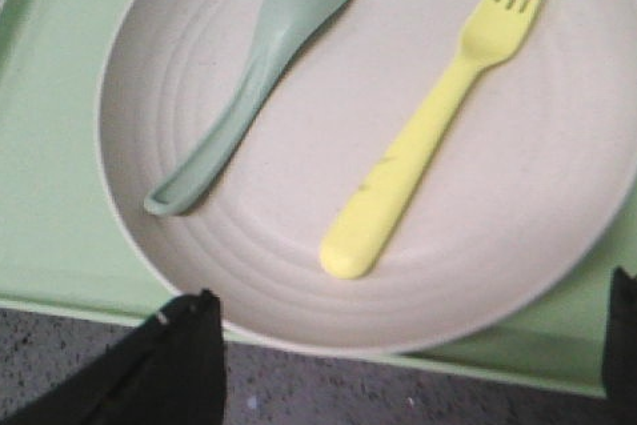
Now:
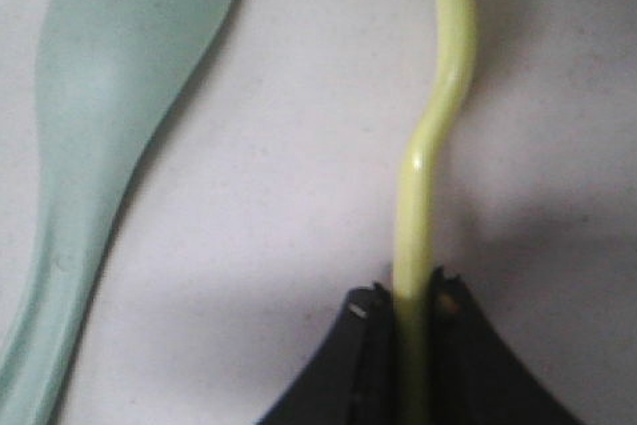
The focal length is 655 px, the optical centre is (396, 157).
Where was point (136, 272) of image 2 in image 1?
[281, 103]
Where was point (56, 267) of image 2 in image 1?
[246, 93]
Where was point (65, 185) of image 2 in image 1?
[261, 57]
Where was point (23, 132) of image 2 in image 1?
[242, 41]
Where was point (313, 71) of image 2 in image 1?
[381, 27]
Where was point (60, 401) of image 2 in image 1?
[229, 160]
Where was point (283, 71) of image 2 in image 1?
[367, 26]
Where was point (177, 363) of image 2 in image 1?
[292, 145]
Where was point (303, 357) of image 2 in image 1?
[354, 146]
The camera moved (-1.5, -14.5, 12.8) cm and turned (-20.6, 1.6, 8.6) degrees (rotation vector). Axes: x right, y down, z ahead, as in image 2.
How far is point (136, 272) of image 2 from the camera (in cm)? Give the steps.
Same point in image 1: (281, 103)
Lens distortion: small
Without the rotation = (281, 103) rotated by (20.6, -1.6, -8.6) degrees = (223, -131)
Parallax in y = -131 − 272 = -403 px
Pixels from centre = -131 − 157 = -288 px
Depth = (focal length × move down − pixels from centre × move ahead) ÷ parallax = (655 × (-14.5) − (-288) × 12.8) ÷ (-403) = (-9497.5 − (-3686.4)) ÷ (-403) = -5811.1 ÷ (-403) = 14.4 cm
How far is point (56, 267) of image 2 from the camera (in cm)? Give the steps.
Same point in image 1: (246, 93)
Lens distortion: small
Without the rotation = (246, 93) rotated by (20.6, -1.6, -8.6) degrees = (182, -137)
Parallax in y = -137 − 267 = -404 px
Pixels from centre = -137 − 157 = -294 px
Depth = (focal length × move down − pixels from centre × move ahead) ÷ parallax = (655 × (-14.5) − (-294) × 12.8) ÷ (-404) = (-9497.5 − (-3763.2)) ÷ (-404) = -5734.3 ÷ (-404) = 14.2 cm
